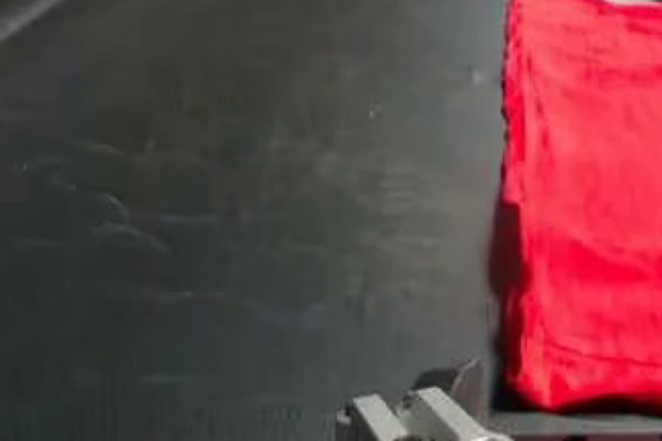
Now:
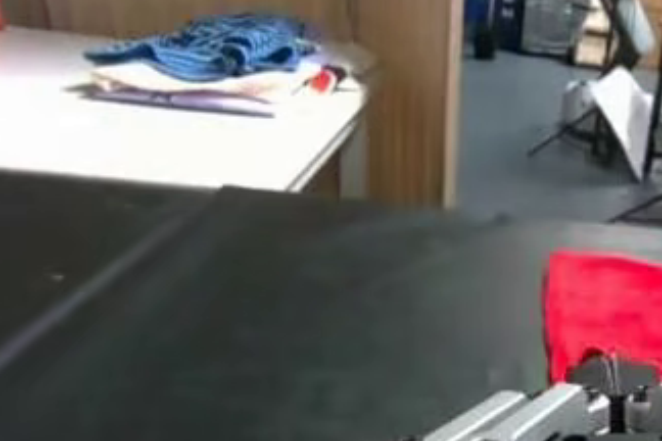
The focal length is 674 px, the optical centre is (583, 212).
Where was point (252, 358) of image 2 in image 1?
[262, 37]
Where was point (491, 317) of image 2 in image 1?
[469, 39]
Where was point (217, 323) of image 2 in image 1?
[227, 7]
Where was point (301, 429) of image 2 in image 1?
[310, 91]
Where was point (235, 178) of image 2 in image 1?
out of view
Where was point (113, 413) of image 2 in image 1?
[150, 58]
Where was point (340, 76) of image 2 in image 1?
out of view
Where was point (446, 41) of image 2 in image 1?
out of view
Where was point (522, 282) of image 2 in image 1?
[497, 17]
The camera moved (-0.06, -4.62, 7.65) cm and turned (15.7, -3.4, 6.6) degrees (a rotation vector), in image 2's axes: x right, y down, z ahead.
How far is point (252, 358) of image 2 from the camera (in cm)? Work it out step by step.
In image 1: (262, 37)
Lens distortion: small
With the camera's turn undone = (262, 37) rotated by (-15.7, 3.4, -6.6) degrees = (310, 261)
Disparity in y = 261 − 358 = -97 px
Pixels from centre = 261 − 212 = 49 px
Depth = (focal length × move down − pixels from centre × move ahead) / disparity = (674 × (-4.62) − 49 × 7.65) / (-97) = (-3113.88 − 374.85) / (-97) = -3488.73 / (-97) = 36.0 cm
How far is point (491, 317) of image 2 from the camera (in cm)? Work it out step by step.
In image 1: (469, 39)
Lens distortion: small
With the camera's turn undone = (469, 39) rotated by (-15.7, 3.4, -6.6) degrees = (505, 239)
Disparity in y = 239 − 317 = -78 px
Pixels from centre = 239 − 212 = 27 px
Depth = (focal length × move down − pixels from centre × move ahead) / disparity = (674 × (-4.62) − 27 × 7.65) / (-78) = (-3113.88 − 206.55) / (-78) = -3320.43 / (-78) = 42.6 cm
